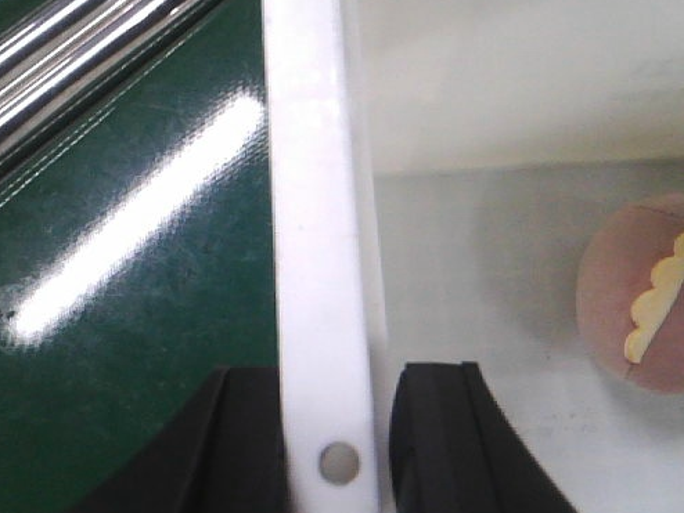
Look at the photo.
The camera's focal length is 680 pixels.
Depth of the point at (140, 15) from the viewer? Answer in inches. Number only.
16.8
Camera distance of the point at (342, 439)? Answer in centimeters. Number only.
9.4
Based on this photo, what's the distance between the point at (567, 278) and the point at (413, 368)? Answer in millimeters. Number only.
255
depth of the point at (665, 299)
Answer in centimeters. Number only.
26.2
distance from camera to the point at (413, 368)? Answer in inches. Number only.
4.0
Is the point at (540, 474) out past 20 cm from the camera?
Nope.
